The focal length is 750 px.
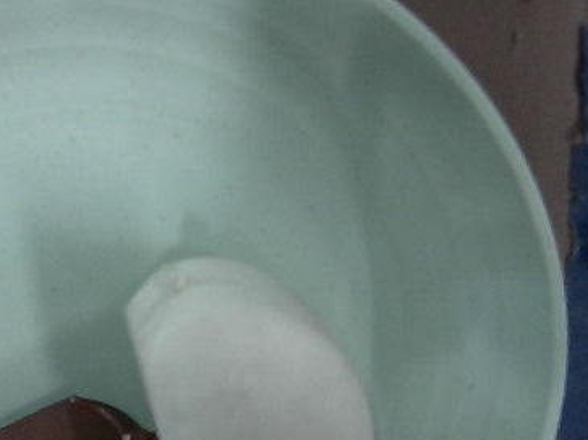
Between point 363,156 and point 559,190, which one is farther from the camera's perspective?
point 559,190

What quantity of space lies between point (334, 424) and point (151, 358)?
0.038 m

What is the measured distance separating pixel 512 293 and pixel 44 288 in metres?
0.100

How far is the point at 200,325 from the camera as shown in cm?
13.8

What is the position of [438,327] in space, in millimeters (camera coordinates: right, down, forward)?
(32, 24, 171)

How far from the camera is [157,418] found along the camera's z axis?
140mm

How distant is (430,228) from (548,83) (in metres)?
0.042

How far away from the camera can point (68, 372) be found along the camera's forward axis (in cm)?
16.8

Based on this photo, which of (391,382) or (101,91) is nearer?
(101,91)

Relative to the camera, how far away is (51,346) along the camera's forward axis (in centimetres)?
16.5

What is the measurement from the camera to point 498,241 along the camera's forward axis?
0.515ft

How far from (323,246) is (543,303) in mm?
46

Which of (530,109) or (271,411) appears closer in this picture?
(271,411)

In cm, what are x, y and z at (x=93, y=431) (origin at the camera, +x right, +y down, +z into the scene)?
(-4.3, 4.5, 15.6)

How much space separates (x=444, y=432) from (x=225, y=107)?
0.090 metres

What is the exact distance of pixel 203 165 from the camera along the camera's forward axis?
159 mm

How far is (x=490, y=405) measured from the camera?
17.1 cm

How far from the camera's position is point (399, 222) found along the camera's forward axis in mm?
163

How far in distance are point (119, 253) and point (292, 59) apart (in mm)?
55

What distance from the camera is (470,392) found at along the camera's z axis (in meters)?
0.172

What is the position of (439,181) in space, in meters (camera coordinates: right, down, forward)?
(0.029, -0.008, 0.156)
